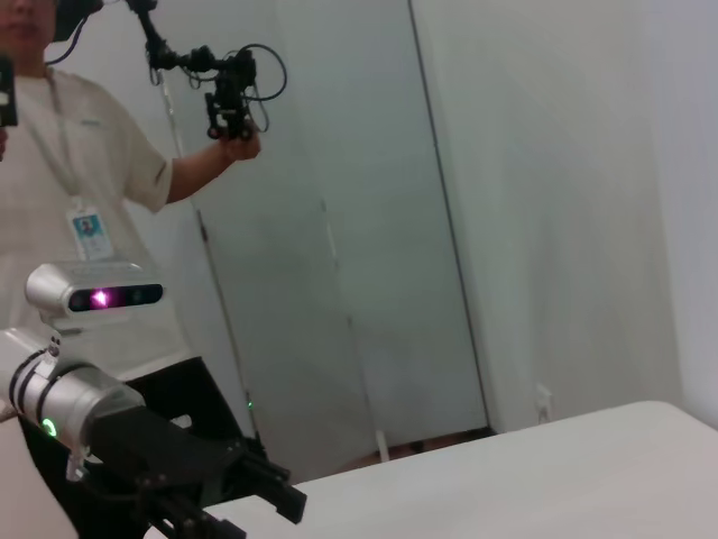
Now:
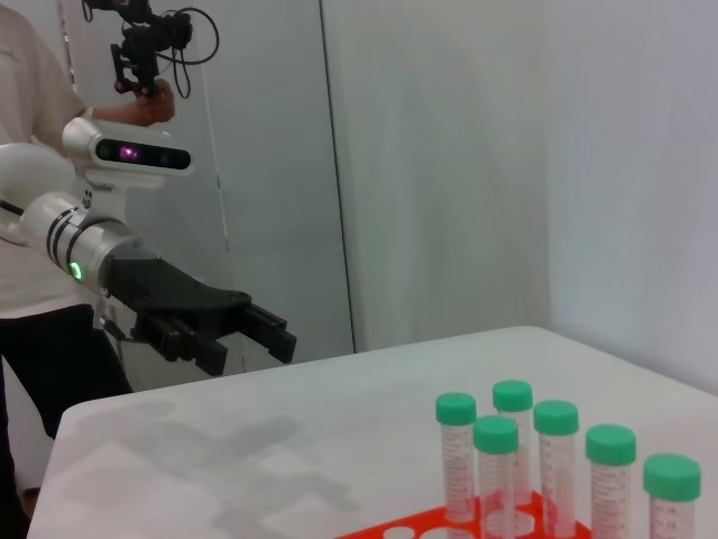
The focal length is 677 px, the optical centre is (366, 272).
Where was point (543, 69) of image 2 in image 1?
[655, 106]
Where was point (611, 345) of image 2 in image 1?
out of view
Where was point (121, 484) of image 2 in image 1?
out of view
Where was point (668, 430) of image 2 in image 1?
out of view
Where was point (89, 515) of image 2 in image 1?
out of view
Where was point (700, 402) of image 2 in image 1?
out of view
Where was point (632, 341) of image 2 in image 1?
out of view
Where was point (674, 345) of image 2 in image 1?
out of view
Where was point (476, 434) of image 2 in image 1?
out of view
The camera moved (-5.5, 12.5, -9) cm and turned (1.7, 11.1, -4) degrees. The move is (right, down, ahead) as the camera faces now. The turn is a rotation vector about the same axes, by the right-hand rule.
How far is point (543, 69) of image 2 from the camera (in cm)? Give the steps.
Match in image 1: (655, 106)
Lens distortion: small
Without the rotation = (655, 106) rotated by (-1.7, -11.1, 4) degrees = (518, 151)
Disparity in y = 151 − 69 = 82 px
Pixels from centre = 151 − 272 = -121 px
Depth = (focal length × move down − pixels from centre × move ahead) ÷ disparity = (677 × 12.5 − (-121) × (-9)) ÷ 82 = (8462.5 − 1089) ÷ 82 = 7373.5 ÷ 82 = 89.9 cm
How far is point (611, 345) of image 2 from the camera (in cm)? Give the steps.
Match in image 1: out of view, so can't triangulate
Estimated depth ≈ 83.8 cm
